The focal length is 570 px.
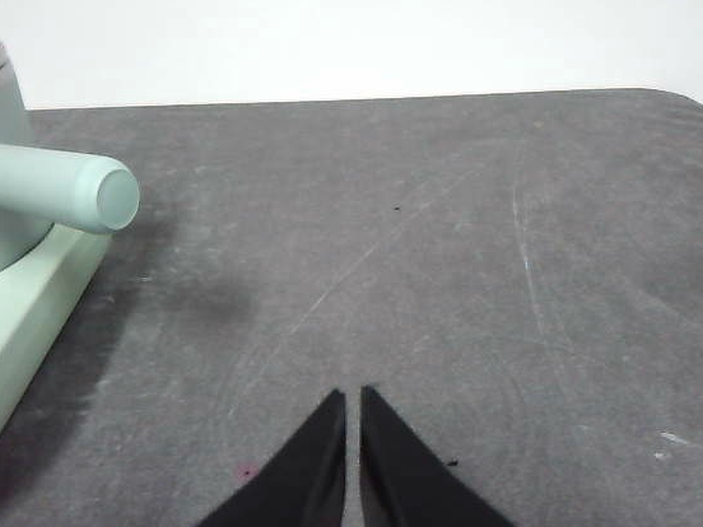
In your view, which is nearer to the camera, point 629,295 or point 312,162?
point 629,295

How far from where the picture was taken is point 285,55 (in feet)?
2.209

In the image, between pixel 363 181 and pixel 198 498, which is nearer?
pixel 198 498

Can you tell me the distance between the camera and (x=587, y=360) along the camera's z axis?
306 mm

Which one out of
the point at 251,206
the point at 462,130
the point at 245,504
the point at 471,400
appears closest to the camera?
the point at 245,504

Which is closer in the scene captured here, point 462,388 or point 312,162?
point 462,388

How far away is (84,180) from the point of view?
0.734ft

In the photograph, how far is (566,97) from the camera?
2.285 feet

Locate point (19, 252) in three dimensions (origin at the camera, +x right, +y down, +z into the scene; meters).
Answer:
(-0.168, -0.005, 0.292)

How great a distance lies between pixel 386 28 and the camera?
2.183 ft

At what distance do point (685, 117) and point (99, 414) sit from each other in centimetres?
63.9

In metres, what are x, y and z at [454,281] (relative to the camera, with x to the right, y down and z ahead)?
(0.066, 0.012, 0.370)

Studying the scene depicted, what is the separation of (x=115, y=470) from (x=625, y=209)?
0.396 m

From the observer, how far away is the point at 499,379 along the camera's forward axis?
0.295m

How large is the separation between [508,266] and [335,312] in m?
0.124

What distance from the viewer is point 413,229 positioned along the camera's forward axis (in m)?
0.428

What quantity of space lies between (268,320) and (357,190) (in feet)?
0.606

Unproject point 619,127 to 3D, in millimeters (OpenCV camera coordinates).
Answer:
(278, -141, 602)

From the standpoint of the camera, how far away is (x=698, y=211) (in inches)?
17.53

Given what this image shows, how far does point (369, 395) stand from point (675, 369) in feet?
0.813

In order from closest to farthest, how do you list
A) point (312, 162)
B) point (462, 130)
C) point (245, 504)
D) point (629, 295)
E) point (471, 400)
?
point (245, 504), point (471, 400), point (629, 295), point (312, 162), point (462, 130)

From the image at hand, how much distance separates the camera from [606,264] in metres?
0.385

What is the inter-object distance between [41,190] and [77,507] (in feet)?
0.429
